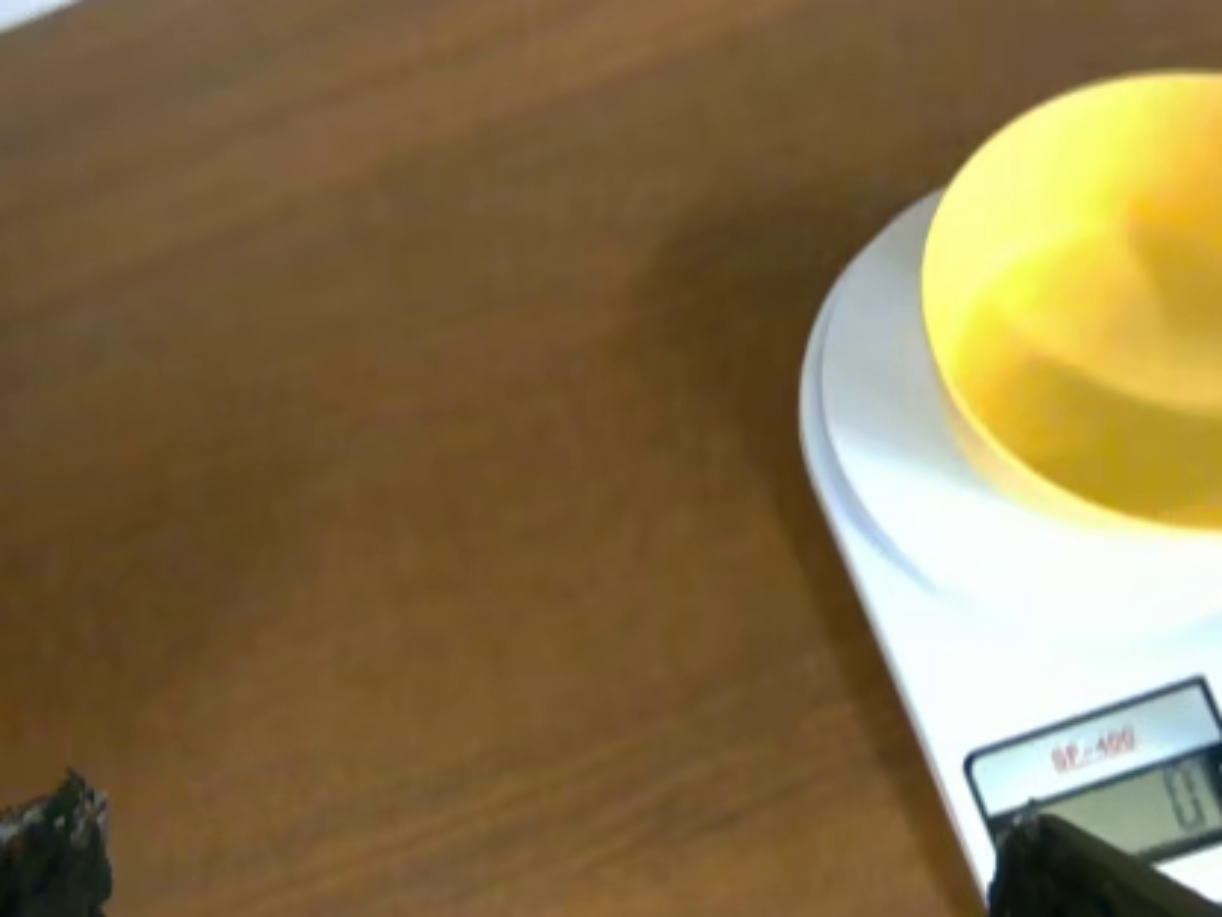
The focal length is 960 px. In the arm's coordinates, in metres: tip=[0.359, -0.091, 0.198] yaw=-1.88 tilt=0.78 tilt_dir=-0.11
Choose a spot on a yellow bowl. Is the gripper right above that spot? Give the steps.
Yellow bowl: at (1205, 295)
Where the gripper would land: (691, 836)
Error right in the image ~ 0.148 m
Error up in the image ~ 0.144 m
Image right, in the arm's axes = (cos(yaw), sin(yaw)) = (cos(-1.88), sin(-1.88)) = (-0.304, -0.953)
Image up, in the arm's axes = (-sin(yaw), cos(yaw)) = (0.953, -0.304)
Move = error right * image right + error up * image up = 0.148 * (-0.304, -0.953) + 0.144 * (0.953, -0.304) = (0.092, -0.185) m
Goal = tip + move = (0.359, -0.091) + (0.092, -0.185) = (0.451, -0.276) m
Length of the move = sqrt(0.092**2 + (-0.185)**2) = 0.207 m
Lined up (within 0.02 m)? 0.207 >= 0.02, so no
